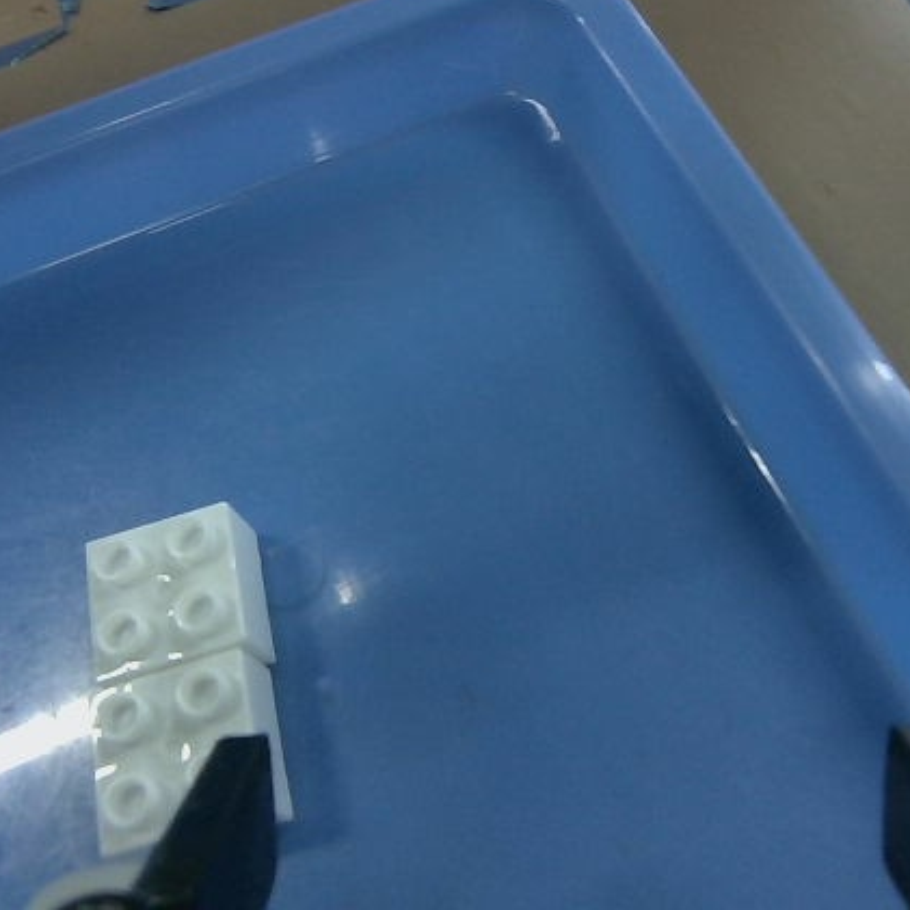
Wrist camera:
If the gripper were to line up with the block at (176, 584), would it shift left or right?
left
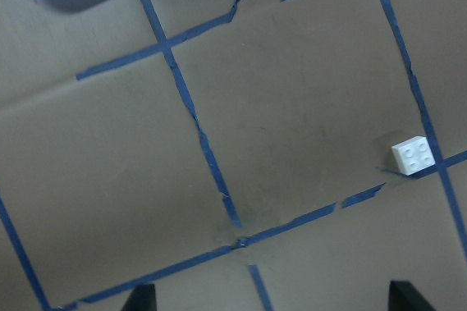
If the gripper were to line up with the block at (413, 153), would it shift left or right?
right
